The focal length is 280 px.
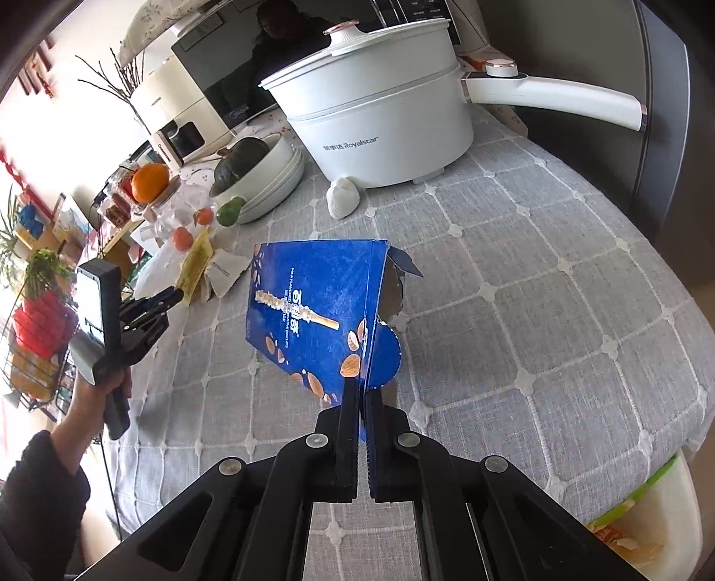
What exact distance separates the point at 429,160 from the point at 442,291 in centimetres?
15.8

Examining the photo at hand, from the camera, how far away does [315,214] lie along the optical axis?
13.81 inches

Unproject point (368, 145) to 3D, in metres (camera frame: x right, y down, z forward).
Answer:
(0.010, -0.150, 0.262)

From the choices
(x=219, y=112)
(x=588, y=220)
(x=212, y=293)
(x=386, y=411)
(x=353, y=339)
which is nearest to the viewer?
(x=386, y=411)

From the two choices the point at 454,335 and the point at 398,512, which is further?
the point at 454,335

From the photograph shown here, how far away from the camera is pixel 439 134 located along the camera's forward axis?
25.8 centimetres

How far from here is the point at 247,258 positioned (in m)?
0.359

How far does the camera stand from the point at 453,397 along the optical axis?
0.164 meters

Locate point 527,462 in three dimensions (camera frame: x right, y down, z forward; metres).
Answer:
(0.101, 0.099, 0.119)

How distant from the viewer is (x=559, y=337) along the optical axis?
15.2 centimetres

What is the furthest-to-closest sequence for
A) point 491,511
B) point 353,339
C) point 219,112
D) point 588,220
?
point 219,112
point 588,220
point 353,339
point 491,511

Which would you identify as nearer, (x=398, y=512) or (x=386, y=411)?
(x=386, y=411)

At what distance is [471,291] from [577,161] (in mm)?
450

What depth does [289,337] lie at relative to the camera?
0.165 meters

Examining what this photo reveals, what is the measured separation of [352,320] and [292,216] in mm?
284

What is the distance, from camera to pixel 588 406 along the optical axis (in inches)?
4.65

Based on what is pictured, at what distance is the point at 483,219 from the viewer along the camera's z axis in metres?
0.238

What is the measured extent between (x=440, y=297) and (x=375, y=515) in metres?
0.165

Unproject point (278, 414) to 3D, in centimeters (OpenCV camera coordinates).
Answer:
(-6.5, 10.0, 20.6)

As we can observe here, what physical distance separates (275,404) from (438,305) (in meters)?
0.155

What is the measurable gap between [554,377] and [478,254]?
118 millimetres

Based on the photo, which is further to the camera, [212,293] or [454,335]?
[212,293]

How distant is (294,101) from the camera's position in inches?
9.46
